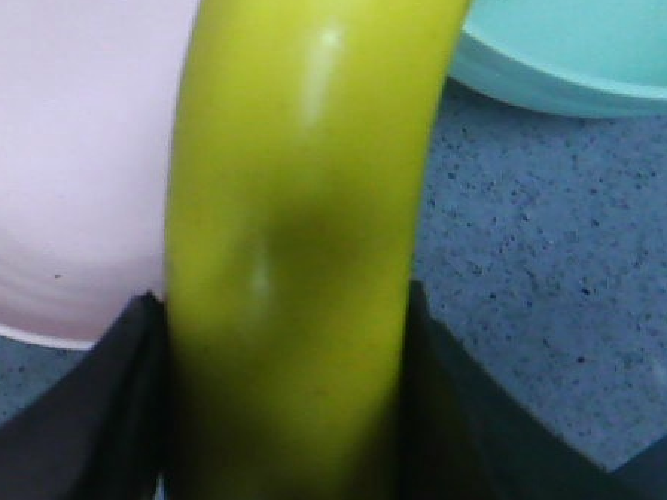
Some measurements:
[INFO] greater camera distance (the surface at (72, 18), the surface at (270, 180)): surface at (72, 18)
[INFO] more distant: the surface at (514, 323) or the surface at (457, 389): surface at (514, 323)
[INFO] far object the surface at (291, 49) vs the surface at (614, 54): surface at (614, 54)
